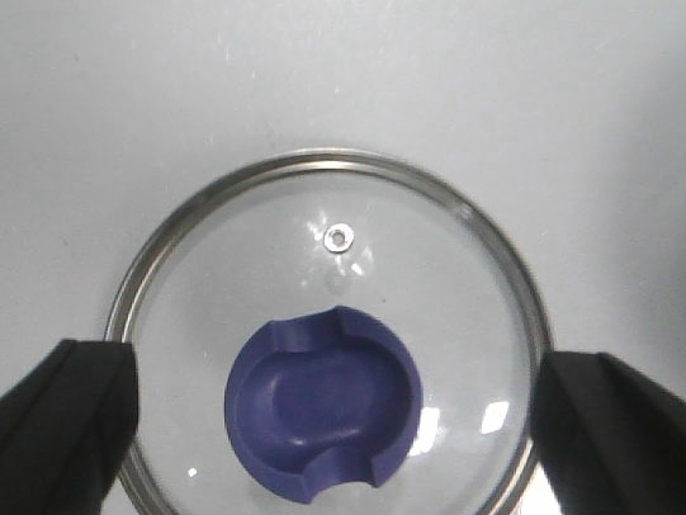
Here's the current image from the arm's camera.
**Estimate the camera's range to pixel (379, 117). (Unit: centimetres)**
About 24.2cm from the camera.

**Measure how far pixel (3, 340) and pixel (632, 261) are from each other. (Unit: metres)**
I get 0.246m.

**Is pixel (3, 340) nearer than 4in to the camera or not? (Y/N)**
N

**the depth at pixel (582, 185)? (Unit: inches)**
The camera is 9.6in from pixel (582, 185).

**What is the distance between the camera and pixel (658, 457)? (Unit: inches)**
Depth: 3.2in.

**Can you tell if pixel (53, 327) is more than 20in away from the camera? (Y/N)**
N

